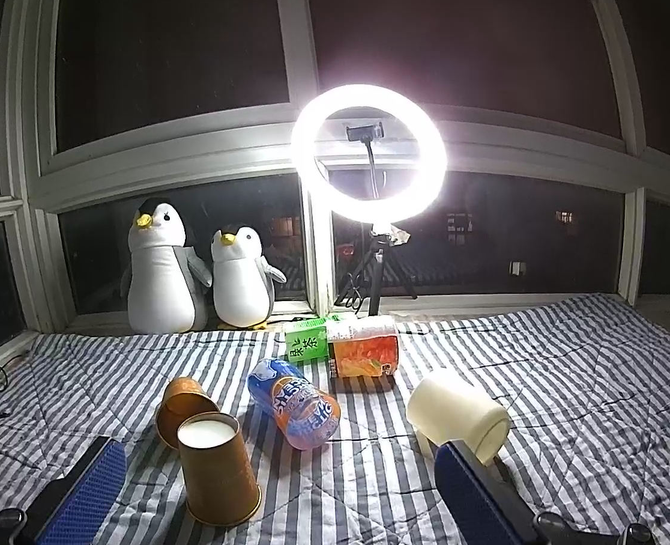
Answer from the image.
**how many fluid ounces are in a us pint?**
there are 16 us fluid ounces in a us pint.

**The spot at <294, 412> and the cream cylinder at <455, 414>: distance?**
16.3 cm.

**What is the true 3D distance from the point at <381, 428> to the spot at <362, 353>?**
11.3 cm.

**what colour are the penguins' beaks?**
yellow

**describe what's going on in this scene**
a striped quilt is spread out in front of some windows, with it dark outside. two toy penguins and a lit ring light on a tripod stand at the back, and some cups, a bottle, cartons and a pale cylinder are scattered nearer the camera. the two tips of a gripper poke in at the bottom.

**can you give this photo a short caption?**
two toy penguins and a glowing ring light watch over a jumble of cups and drinks by the window at night.

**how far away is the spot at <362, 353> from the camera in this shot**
49.4 cm.

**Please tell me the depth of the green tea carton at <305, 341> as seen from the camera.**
56.8 cm.

